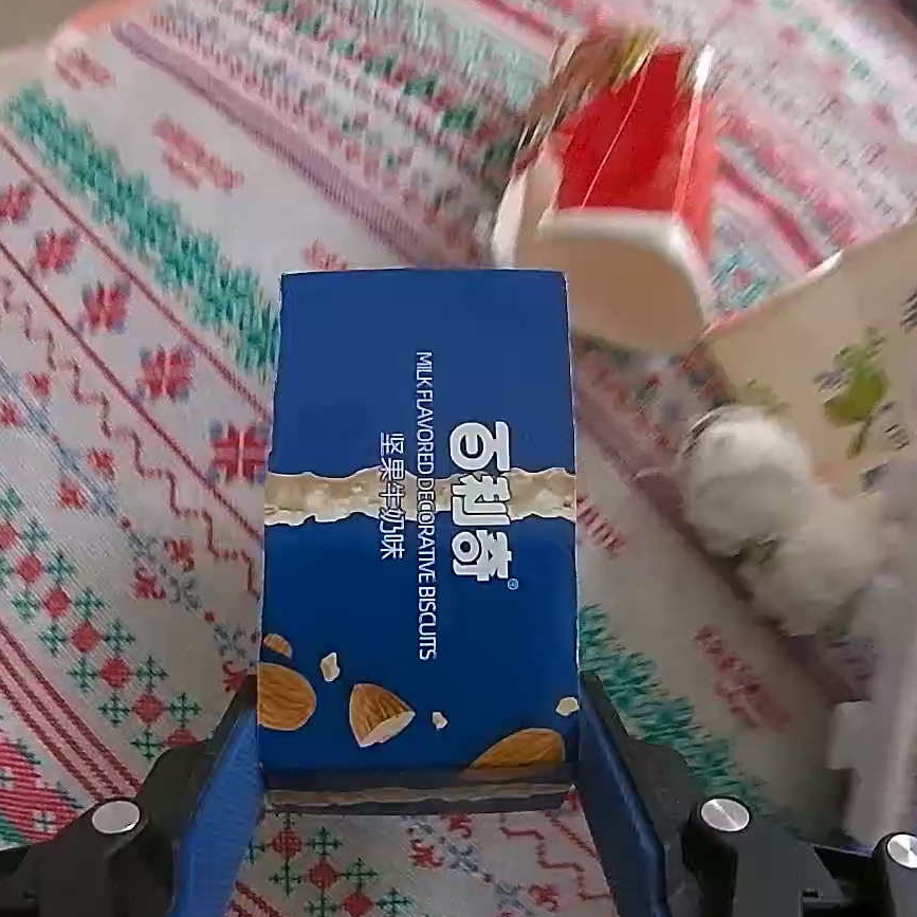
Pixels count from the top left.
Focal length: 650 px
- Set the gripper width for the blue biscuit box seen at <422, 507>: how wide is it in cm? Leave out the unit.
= 5.1
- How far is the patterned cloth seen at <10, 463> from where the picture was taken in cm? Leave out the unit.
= 14.3
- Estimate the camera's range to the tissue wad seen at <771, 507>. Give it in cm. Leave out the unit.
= 13.6
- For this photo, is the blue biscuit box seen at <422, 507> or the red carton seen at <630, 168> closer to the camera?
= blue biscuit box
